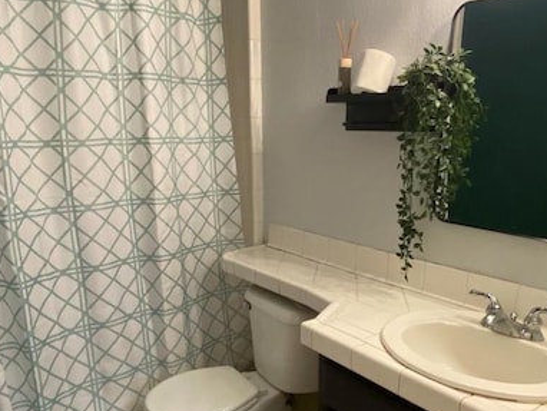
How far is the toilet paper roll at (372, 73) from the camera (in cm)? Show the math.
Edges: (375, 48), (375, 93)
Real span ≈ 13.6 cm
Span in the image = 93 - 48 = 45 px
Focal length ≈ 460 px
Distance from the camera = focal length * real span / span in the image = 460 * 13.6 / 45 = 139.0 cm
